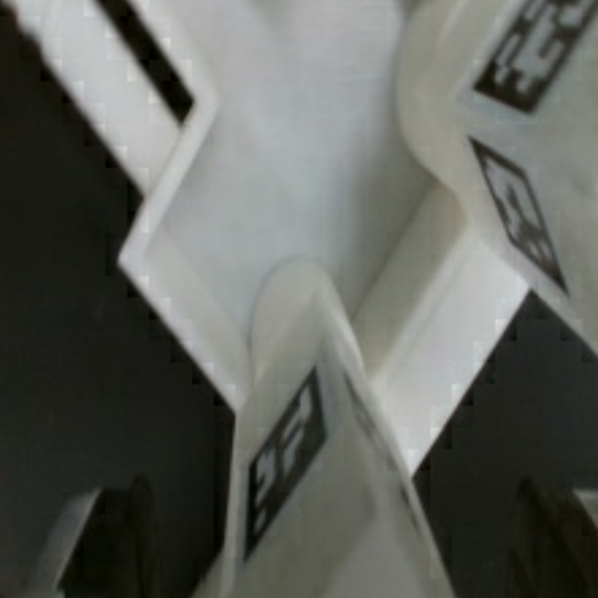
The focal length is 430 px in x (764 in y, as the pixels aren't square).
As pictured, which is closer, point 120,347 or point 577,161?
point 577,161

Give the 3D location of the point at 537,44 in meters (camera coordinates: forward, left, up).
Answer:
(0.085, -0.048, 0.029)

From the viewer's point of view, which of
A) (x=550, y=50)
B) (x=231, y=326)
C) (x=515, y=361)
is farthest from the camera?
(x=515, y=361)

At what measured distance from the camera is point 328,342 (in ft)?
0.334

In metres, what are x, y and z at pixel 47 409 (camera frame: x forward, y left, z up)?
(0.146, 0.085, -0.021)

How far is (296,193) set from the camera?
0.145 metres

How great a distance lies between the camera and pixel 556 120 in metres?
0.074

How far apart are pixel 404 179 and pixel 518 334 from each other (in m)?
0.064

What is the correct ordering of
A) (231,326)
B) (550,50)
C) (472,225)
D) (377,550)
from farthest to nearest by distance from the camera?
(231,326), (472,225), (550,50), (377,550)

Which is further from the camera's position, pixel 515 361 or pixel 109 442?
pixel 515 361

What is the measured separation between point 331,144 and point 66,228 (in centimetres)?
8.6

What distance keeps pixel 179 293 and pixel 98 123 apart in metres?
0.033

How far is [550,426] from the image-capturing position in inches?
7.29

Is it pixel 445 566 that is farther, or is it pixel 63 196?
pixel 445 566

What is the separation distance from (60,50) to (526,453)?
0.192 m

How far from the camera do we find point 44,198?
0.433 feet

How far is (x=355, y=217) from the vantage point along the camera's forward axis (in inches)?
5.94

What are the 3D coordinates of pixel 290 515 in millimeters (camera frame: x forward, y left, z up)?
(77, 1, -22)

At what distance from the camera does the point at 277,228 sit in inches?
5.78

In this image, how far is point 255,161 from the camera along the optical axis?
141mm

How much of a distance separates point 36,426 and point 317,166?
0.107 m

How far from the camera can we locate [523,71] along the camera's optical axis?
8.6cm

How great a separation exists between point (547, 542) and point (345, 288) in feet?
0.297
